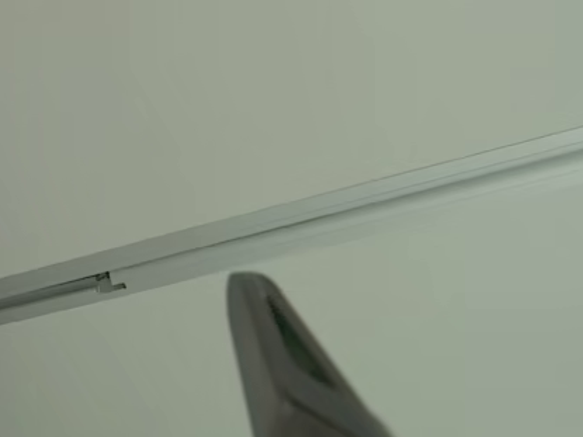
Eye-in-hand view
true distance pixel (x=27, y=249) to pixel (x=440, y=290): 501 mm
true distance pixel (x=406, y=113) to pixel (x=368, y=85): 56 mm
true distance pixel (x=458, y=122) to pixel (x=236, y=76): 251 mm
